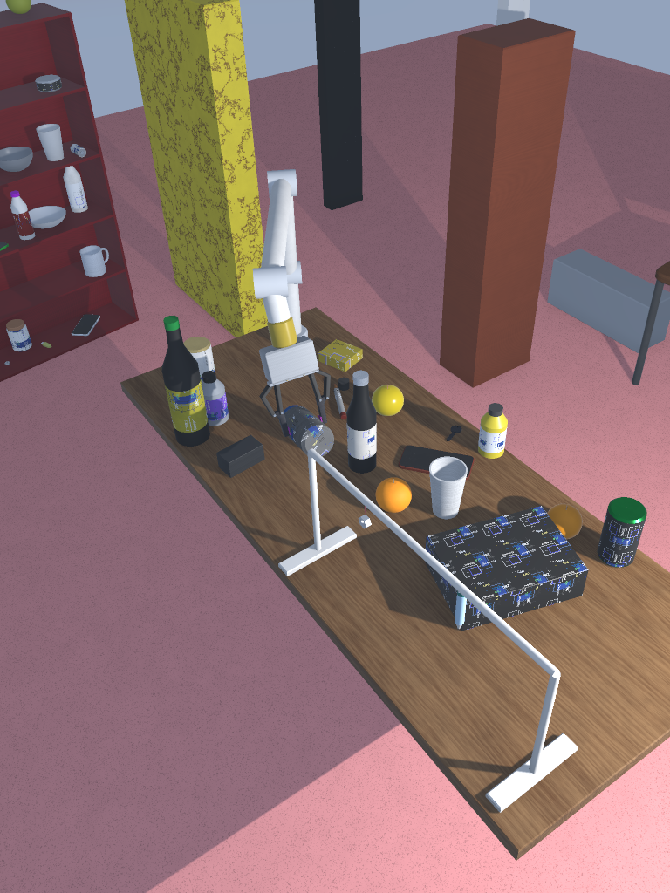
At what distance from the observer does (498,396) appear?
3.050 meters

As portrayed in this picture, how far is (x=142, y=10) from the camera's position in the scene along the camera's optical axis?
2914mm

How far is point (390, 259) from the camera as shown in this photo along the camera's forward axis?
387.7cm

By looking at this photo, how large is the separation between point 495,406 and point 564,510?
27.3 cm

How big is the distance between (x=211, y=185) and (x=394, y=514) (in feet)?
6.022

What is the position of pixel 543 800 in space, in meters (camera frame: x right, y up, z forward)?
(0.299, -0.509, 1.191)

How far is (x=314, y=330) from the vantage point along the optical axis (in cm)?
215.9

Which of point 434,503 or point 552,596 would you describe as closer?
point 552,596

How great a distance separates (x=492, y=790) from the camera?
3.915 feet

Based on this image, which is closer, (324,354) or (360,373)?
(360,373)

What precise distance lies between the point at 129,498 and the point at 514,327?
149.4 centimetres

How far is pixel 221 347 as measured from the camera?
6.941 feet

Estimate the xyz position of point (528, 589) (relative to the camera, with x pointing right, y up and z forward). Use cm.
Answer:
(32.7, -24.1, 140.3)

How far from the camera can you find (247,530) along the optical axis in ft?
5.318

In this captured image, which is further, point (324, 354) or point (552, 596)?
point (324, 354)

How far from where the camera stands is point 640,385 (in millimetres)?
3067

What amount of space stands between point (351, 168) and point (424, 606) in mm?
3244
